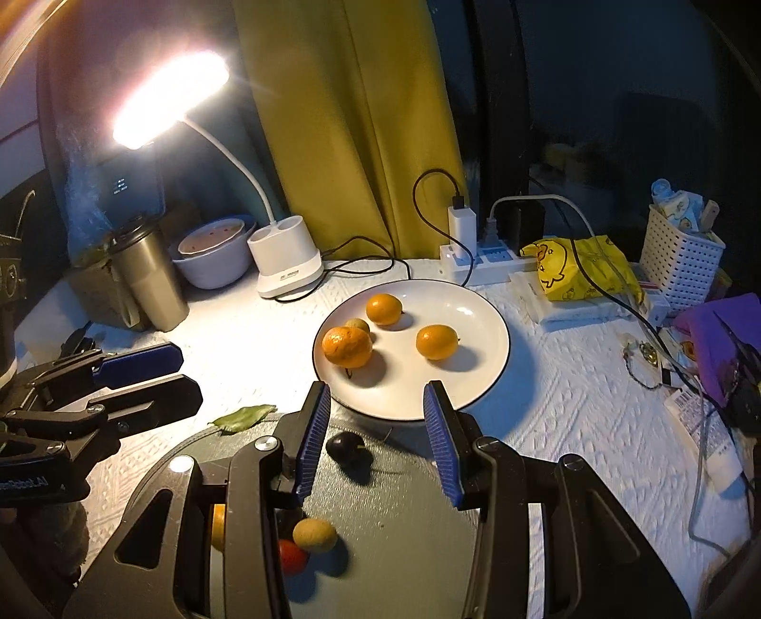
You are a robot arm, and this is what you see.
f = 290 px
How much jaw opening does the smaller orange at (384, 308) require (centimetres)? 3.6 centimetres.
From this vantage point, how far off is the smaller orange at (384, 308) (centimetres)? 29.6 centimetres.
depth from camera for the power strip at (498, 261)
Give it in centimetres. 34.5 centimetres.
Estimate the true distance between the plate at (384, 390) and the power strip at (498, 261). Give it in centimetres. 22.0 centimetres.
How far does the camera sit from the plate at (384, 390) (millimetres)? 246 millimetres.
